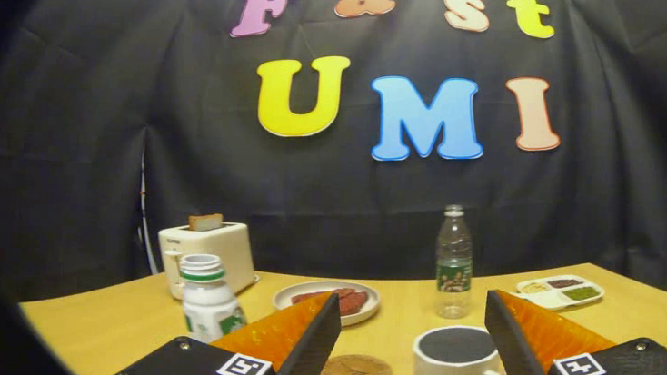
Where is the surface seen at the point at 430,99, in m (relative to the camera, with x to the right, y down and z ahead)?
(0.298, -0.328, 0.881)

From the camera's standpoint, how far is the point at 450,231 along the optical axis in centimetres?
44.6

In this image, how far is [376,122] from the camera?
35.58 inches

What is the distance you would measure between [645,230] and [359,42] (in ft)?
4.030

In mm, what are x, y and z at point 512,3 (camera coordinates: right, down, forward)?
(659, -888, 832)

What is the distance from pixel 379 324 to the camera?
0.429 metres

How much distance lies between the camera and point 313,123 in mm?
932

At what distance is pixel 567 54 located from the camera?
0.780 m

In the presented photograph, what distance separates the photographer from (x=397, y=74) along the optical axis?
90.0 cm

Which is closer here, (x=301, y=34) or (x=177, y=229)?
(x=177, y=229)

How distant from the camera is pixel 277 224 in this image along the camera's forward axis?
3.012ft

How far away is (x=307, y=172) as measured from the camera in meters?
0.918

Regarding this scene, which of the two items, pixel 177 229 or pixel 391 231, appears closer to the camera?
pixel 177 229

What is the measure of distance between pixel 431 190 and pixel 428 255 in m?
0.233

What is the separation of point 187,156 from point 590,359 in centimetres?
109.3

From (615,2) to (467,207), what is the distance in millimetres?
1159
